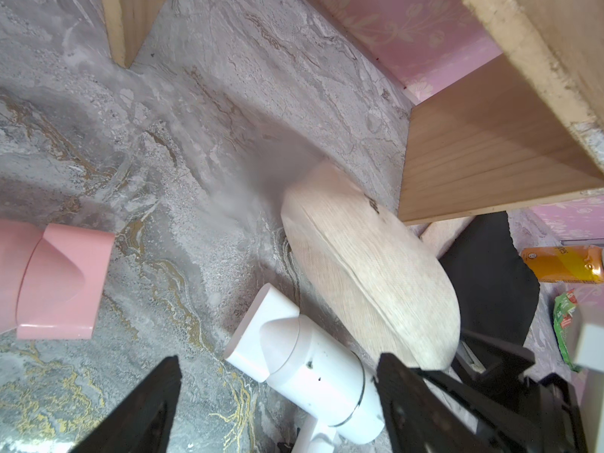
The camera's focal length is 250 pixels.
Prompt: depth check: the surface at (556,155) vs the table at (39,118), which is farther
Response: The surface at (556,155)

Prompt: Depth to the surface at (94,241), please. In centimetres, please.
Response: 16.4 cm

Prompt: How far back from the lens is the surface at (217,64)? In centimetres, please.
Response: 27.1 cm

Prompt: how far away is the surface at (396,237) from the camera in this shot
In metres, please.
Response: 0.189 m

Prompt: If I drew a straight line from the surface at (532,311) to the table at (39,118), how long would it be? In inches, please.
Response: 29.3 in

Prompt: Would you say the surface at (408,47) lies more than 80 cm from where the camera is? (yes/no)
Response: No

